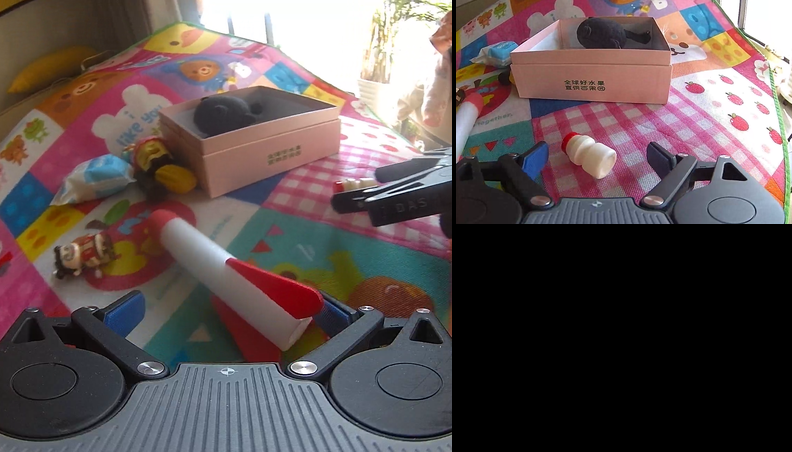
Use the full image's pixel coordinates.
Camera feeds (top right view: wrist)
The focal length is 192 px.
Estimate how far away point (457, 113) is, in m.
0.195
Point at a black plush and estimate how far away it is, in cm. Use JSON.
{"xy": [603, 33], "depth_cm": 30.4}
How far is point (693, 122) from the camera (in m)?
0.191
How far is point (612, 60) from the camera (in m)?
0.203
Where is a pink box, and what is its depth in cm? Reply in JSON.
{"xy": [592, 80], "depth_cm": 21.8}
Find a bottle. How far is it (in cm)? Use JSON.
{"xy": [590, 158], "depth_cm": 14.1}
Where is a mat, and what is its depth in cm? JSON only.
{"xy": [710, 110], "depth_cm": 20.4}
